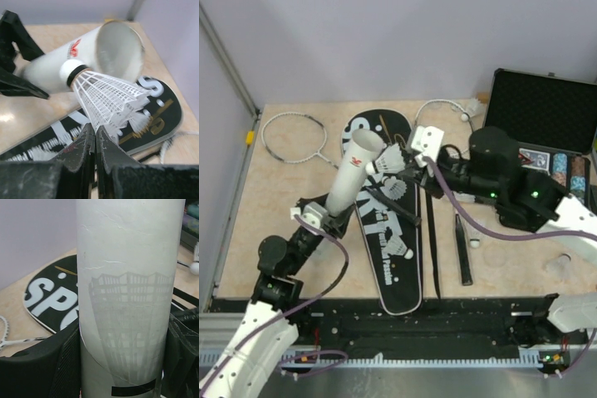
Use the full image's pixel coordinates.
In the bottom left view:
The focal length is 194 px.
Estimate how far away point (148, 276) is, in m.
0.085
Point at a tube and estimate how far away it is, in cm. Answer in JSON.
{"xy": [130, 274], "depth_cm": 8.3}
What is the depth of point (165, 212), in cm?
8.1
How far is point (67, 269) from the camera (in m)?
0.549
